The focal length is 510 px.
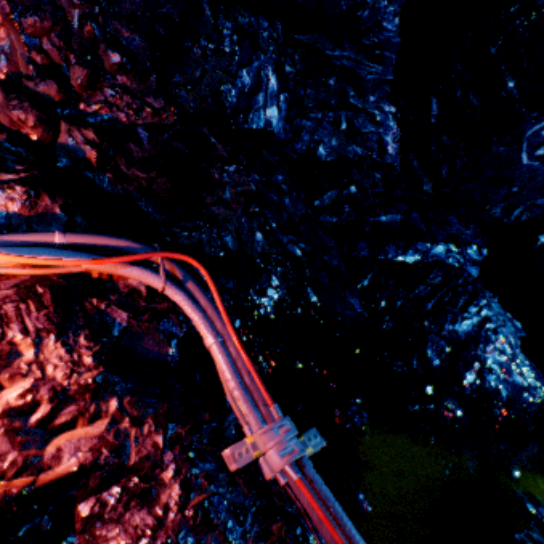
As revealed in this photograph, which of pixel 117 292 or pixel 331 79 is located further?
pixel 331 79

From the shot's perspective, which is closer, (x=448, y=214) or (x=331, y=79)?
(x=331, y=79)

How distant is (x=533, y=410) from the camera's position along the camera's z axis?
3757mm

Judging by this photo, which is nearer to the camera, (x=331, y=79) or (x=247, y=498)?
(x=247, y=498)

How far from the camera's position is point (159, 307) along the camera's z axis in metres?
2.66

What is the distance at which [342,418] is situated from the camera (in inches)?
121

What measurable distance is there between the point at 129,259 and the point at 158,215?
64 cm

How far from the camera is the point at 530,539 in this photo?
2.88 m

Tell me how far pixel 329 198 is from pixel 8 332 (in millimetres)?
2783

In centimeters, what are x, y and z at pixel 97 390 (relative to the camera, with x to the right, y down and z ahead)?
(-76, 51, 226)

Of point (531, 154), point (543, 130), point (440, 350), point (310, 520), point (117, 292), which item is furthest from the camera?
point (531, 154)

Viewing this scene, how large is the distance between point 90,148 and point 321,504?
2.28 metres

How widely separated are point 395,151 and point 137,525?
12.1 feet

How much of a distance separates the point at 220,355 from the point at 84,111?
1.80 metres

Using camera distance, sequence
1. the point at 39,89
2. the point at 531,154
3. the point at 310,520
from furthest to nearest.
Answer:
the point at 531,154 > the point at 39,89 > the point at 310,520

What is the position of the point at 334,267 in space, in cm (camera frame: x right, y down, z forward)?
(46, -5, 380)

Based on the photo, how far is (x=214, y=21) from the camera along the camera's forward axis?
10.5ft

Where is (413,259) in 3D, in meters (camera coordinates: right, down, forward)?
(1.17, -0.12, 4.27)

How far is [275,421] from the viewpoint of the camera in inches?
101

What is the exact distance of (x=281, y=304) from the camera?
3.46 metres

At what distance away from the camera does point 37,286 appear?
244cm

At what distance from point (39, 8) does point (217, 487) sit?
2.73m

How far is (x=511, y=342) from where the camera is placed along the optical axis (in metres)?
3.96
